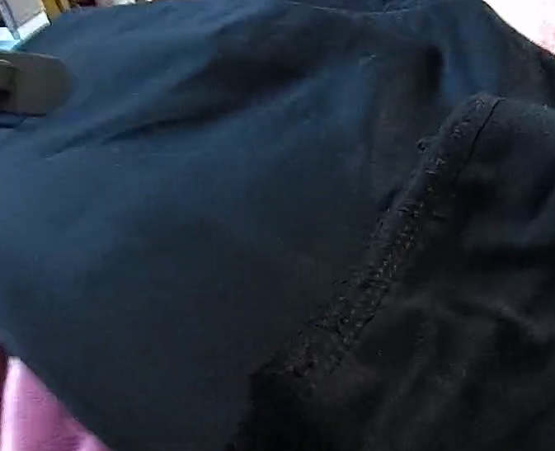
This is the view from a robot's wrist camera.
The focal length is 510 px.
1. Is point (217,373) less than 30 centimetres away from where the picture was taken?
Yes
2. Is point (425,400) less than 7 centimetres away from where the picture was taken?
No
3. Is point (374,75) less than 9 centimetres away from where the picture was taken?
No
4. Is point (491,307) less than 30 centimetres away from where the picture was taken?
Yes
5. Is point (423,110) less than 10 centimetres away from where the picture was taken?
No
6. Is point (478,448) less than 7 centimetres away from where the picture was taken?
No
